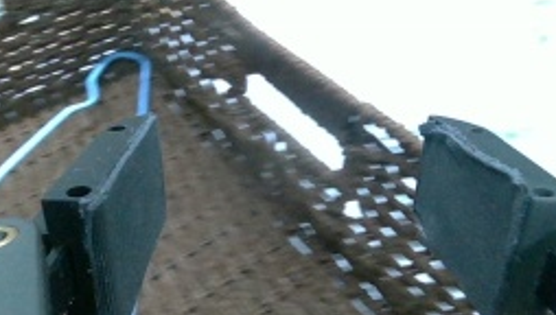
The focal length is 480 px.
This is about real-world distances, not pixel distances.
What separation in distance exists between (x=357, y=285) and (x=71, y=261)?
0.687 feet

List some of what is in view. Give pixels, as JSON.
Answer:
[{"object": "blue hanger", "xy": [16, 162]}]

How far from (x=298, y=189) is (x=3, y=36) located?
0.23 m

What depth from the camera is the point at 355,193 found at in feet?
0.76

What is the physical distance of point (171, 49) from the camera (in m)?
0.33

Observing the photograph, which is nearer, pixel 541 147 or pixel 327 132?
pixel 327 132

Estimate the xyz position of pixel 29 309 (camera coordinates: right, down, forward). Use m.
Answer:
(-0.032, 0.019, 0.058)

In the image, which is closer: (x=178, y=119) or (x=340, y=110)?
(x=340, y=110)

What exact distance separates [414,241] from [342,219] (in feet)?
0.14

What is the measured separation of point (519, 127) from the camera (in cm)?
37.5

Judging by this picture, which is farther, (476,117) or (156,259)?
(476,117)

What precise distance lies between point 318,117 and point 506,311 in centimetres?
15.7

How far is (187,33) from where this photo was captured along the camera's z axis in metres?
0.31

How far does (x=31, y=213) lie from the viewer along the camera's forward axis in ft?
0.94

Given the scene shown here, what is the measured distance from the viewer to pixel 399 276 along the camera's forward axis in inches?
8.97

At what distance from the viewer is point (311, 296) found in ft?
0.86

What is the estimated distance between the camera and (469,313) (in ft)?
0.66

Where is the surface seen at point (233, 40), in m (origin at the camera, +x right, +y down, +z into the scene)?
(-0.025, -0.064, 0.267)
